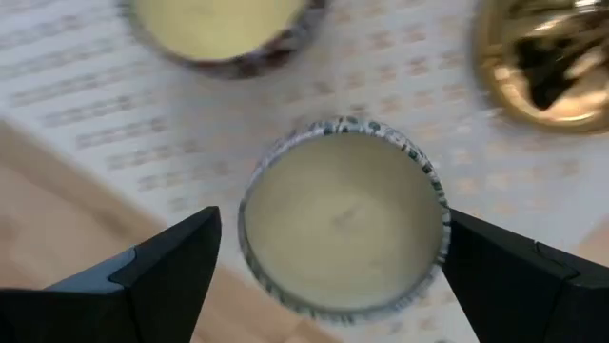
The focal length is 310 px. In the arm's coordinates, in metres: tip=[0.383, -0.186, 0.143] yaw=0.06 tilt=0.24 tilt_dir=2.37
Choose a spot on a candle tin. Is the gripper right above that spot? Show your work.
Candle tin: at (340, 227)
Going straight down, the gripper lands at: (332, 225)
Error right in the image ≈ 0.003 m
Error up in the image ≈ 0.007 m
Image right, in the arm's axes = (cos(yaw), sin(yaw)) = (cos(0.06), sin(0.06)) = (0.998, 0.060)
Image up, in the arm's axes = (-sin(yaw), cos(yaw)) = (-0.060, 0.998)
Move = error right * image right + error up * image up = 0.003 * (0.998, 0.060) + 0.007 * (-0.060, 0.998) = (0.003, 0.007) m
Target = tip + move = (0.383, -0.186) + (0.003, 0.007) = (0.386, -0.179) m
Distance to move = sqrt(0.003^2 + 0.007^2) = 0.008 m
Lined up (within 0.02 m)? 0.008 < 0.02, so yes
